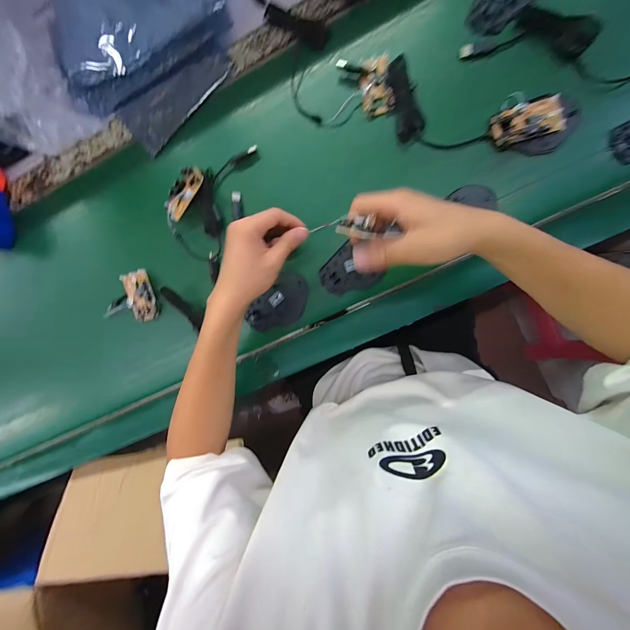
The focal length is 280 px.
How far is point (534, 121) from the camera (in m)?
0.370
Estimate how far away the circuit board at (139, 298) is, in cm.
46.3
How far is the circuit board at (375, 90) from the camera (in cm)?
41.1
